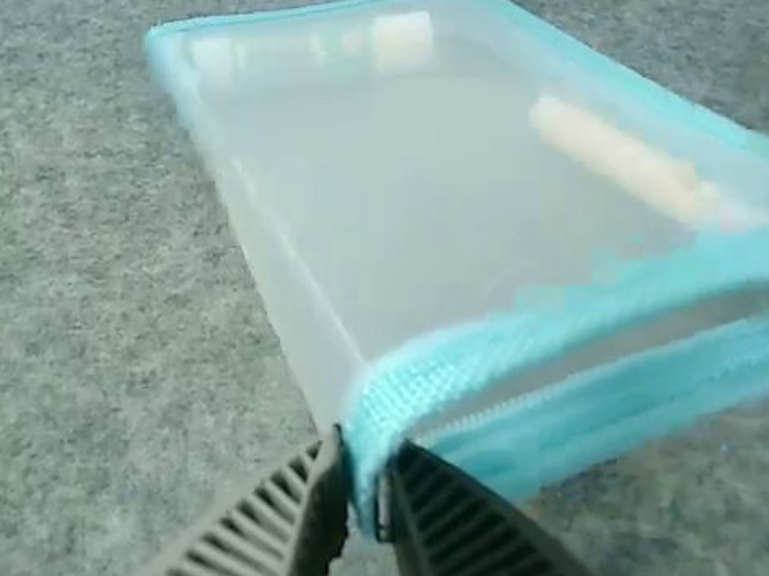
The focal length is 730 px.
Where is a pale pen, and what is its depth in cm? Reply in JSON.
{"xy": [620, 157], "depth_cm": 22.1}
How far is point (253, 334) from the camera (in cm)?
20.1
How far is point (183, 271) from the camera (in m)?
0.21
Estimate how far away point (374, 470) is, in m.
0.12
